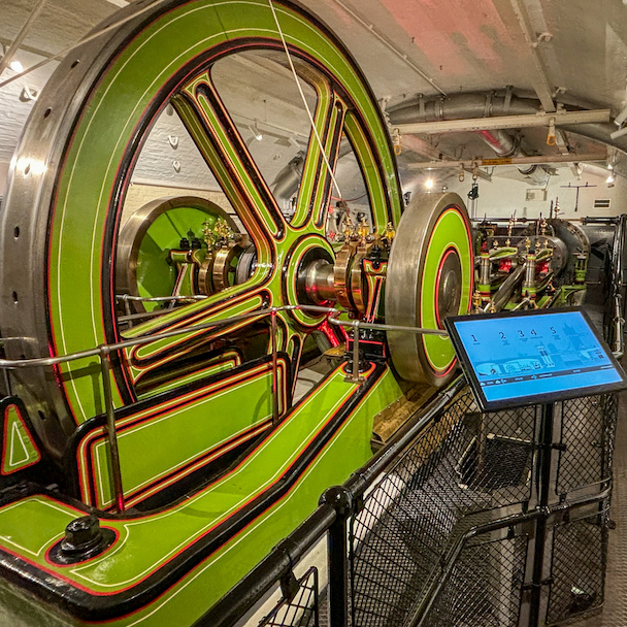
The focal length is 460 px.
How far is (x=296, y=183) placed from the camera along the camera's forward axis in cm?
927

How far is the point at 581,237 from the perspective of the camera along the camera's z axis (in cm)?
765

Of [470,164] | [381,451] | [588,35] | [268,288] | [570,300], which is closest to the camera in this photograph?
[381,451]

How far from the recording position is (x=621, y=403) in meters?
3.85

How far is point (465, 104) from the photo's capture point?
706cm

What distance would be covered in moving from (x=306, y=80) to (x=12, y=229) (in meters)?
2.16

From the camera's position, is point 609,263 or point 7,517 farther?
point 609,263

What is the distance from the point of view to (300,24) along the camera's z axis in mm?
2467

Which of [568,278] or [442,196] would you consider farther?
[568,278]

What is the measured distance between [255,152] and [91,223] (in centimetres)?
706

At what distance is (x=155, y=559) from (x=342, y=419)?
1.13 m

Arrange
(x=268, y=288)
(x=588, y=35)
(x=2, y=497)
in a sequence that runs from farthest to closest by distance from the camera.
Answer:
(x=588, y=35)
(x=268, y=288)
(x=2, y=497)

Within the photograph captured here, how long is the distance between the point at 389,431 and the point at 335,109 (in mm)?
1966

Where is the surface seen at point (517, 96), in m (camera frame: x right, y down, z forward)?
(3.03, -3.23, 6.89)

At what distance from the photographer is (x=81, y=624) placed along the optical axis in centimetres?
100

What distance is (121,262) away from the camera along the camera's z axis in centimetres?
334

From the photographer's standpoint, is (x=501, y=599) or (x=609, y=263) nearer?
(x=501, y=599)

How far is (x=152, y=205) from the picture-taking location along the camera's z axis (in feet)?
11.6

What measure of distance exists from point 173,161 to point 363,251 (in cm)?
492

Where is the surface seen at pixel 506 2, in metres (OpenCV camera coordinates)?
(1.79, -2.88, 4.28)

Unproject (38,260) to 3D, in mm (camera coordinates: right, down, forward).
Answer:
(-864, -167, 1454)

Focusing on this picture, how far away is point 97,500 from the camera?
1484 mm

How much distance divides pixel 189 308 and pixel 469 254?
6.19 feet
